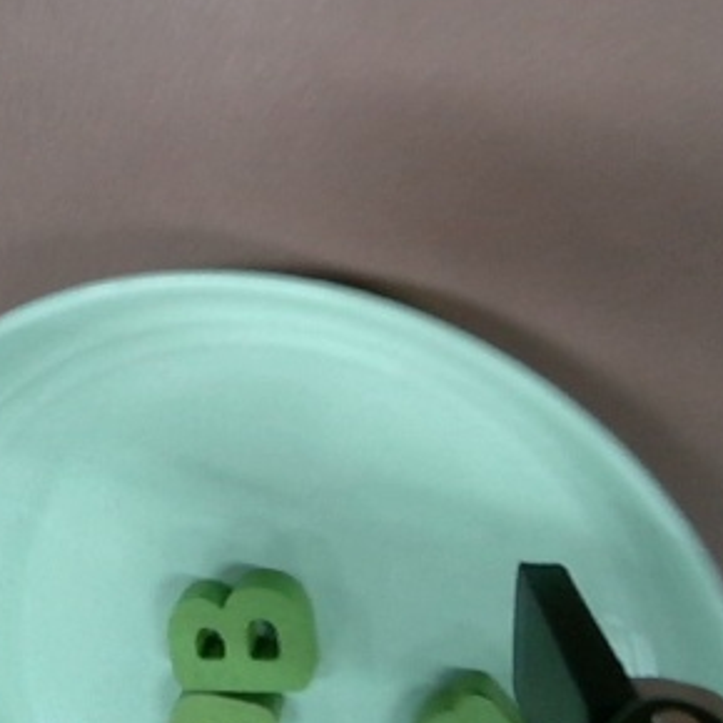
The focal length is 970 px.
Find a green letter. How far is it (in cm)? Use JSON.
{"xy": [240, 639], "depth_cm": 20.5}
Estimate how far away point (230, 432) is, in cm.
20.6
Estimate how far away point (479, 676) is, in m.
0.204
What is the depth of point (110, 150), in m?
0.203
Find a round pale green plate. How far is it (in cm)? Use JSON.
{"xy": [140, 437], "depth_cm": 21.0}
